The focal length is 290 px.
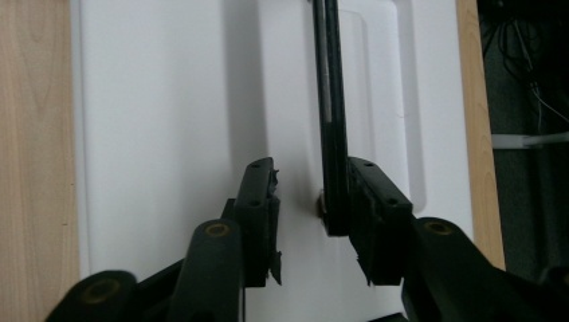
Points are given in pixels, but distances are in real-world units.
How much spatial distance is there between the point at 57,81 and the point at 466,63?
434mm

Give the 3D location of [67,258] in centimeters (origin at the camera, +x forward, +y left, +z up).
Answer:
(20.6, 15.4, -6.9)

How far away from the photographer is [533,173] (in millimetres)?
1411

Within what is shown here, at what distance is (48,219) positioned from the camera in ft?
0.666

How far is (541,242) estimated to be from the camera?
4.621ft

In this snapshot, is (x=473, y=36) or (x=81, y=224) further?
(x=473, y=36)

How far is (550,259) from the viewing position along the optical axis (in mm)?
1429

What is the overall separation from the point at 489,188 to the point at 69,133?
17.81 inches

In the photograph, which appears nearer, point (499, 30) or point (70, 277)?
point (70, 277)

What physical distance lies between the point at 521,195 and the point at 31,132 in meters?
1.758

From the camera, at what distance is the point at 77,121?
0.212 m

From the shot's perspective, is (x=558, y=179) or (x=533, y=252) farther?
(x=558, y=179)

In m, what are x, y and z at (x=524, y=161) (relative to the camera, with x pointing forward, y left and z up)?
(1.389, -1.152, -0.004)

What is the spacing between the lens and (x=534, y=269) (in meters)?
1.382

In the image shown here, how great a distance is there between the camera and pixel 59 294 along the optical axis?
20.3 centimetres

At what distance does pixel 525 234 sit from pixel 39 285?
1.775m

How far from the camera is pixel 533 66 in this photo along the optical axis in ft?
4.547

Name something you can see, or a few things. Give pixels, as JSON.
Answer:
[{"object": "raised black handle", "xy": [332, 113]}]
